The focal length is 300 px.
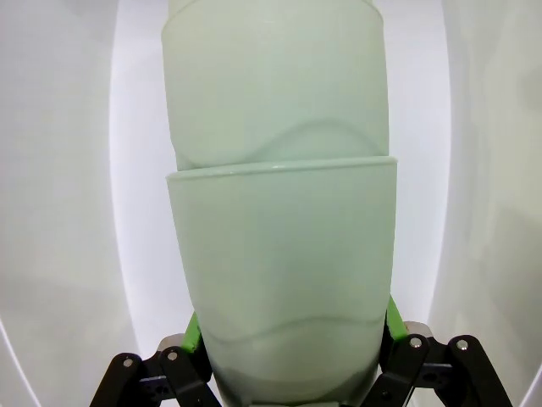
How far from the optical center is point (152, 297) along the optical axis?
306mm

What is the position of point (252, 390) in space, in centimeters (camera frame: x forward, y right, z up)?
(9.5, -0.9, -5.9)

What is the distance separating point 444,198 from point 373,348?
243 mm

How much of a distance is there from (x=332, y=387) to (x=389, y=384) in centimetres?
2.5

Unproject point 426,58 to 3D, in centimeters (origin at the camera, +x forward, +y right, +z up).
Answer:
(28.9, 17.1, 18.4)

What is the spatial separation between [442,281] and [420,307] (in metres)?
0.035

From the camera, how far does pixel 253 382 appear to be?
0.093 m

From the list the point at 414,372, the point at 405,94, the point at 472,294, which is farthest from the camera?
the point at 405,94

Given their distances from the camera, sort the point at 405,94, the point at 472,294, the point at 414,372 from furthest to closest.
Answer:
the point at 405,94 > the point at 472,294 > the point at 414,372

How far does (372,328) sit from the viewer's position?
9.4cm

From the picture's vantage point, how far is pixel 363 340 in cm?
9.3

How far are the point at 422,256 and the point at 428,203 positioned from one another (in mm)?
55

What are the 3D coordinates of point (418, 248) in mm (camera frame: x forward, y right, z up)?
(282, 141, -28)

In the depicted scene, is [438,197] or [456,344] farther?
[438,197]

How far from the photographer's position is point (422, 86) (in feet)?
0.985

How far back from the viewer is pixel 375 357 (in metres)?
0.104

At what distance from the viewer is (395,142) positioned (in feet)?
0.992

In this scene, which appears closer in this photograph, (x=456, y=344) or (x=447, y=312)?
(x=456, y=344)

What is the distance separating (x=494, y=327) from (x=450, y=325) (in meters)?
0.058

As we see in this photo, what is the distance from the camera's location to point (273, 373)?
0.090 metres

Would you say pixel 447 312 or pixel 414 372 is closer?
pixel 414 372

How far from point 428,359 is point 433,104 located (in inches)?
12.00

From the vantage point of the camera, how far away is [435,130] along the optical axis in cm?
29.8
